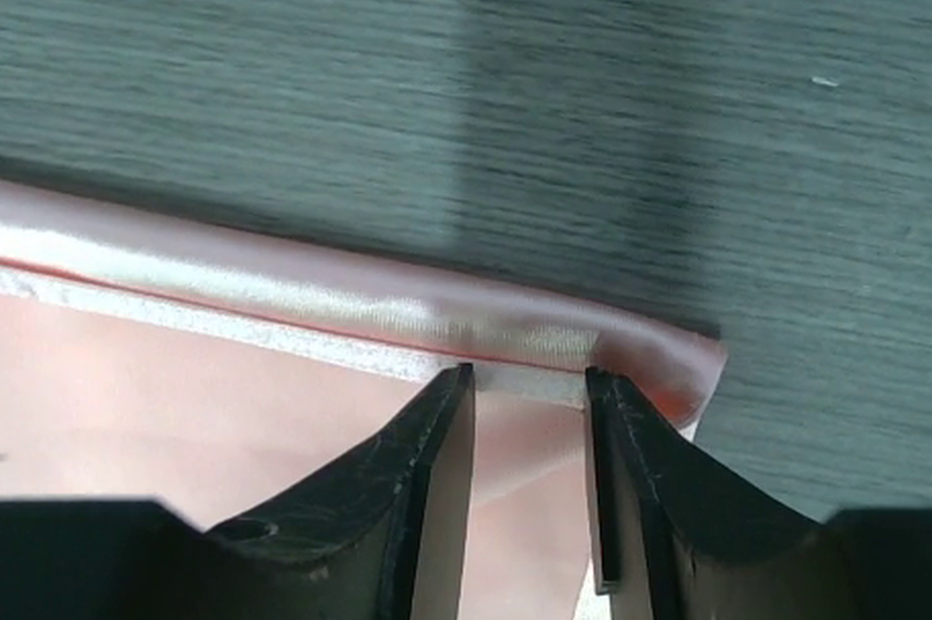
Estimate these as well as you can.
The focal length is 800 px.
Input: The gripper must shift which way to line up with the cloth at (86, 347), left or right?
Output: Left
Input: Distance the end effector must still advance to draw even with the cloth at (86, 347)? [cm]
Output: About 1.6 centimeters
